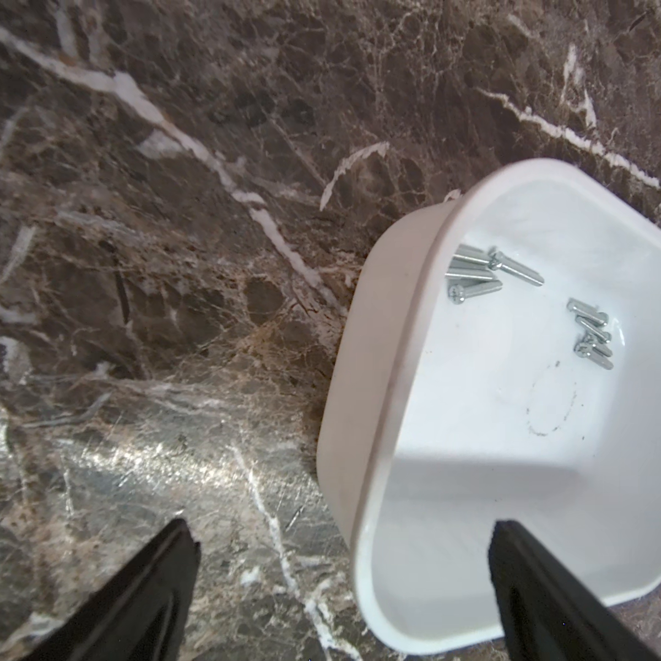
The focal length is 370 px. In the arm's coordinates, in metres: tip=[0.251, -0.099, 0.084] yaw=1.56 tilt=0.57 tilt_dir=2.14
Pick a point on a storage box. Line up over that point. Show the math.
Storage box: pixel (344, 401)
Where the gripper would land: (265, 428)
Error right in the picture ≈ 0.024 m
Error up in the picture ≈ 0.015 m
Picture right, in the arm's axes = (cos(yaw), sin(yaw)) = (cos(1.56), sin(1.56)) = (0.011, 1.000)
Picture up, in the arm's axes = (-sin(yaw), cos(yaw)) = (-1.000, 0.011)
Move = error right × picture right + error up × picture up = 0.024 × (0.011, 1.000) + 0.015 × (-1.000, 0.011) = (-0.015, 0.024) m
Goal = tip + move = (0.251, -0.099) + (-0.015, 0.024) = (0.236, -0.075) m
Length of the move = √((-0.015)² + 0.024²) = 0.028 m
Lined up before the move (within 0.02 m)? 0.028 ≥ 0.02, so no
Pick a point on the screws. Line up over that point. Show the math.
Screws: pixel (486, 274)
Where the gripper would land: (265, 428)
Error right in the picture ≈ 0.115 m
Error up in the picture ≈ 0.058 m
Picture right, in the arm's axes = (cos(yaw), sin(yaw)) = (cos(1.56), sin(1.56)) = (0.011, 1.000)
Picture up, in the arm's axes = (-sin(yaw), cos(yaw)) = (-1.000, 0.011)
Move = error right × picture right + error up × picture up = 0.115 × (0.011, 1.000) + 0.058 × (-1.000, 0.011) = (-0.057, 0.116) m
Goal = tip + move = (0.251, -0.099) + (-0.057, 0.116) = (0.194, 0.017) m
Length of the move = √((-0.057)² + 0.116²) = 0.129 m
Lined up before the move (within 0.02 m)? 0.129 ≥ 0.02, so no
